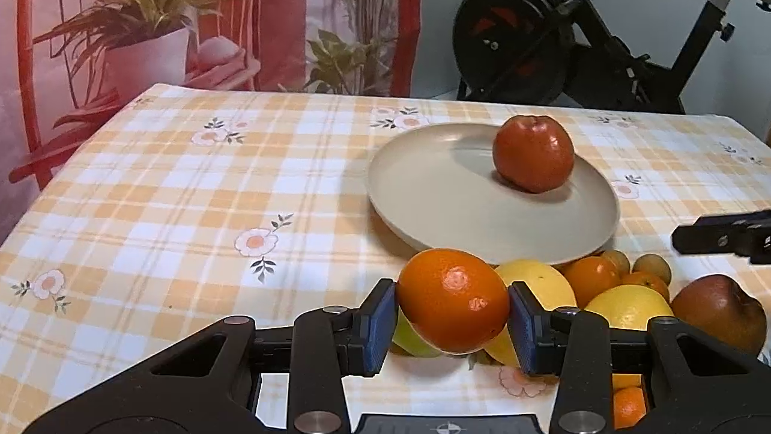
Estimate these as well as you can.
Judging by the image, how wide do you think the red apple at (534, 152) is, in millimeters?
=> Edge to edge, the red apple at (534, 152) spans 70 mm.
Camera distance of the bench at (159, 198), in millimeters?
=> The camera sees the bench at (159, 198) at a depth of 313 mm.
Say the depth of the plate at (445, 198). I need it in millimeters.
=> The depth of the plate at (445, 198) is 355 mm.
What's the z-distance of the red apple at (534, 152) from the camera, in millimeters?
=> The camera sees the red apple at (534, 152) at a depth of 354 mm.
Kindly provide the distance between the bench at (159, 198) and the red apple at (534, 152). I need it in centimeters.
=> The real-world distance between the bench at (159, 198) and the red apple at (534, 152) is approximately 31.0 cm.
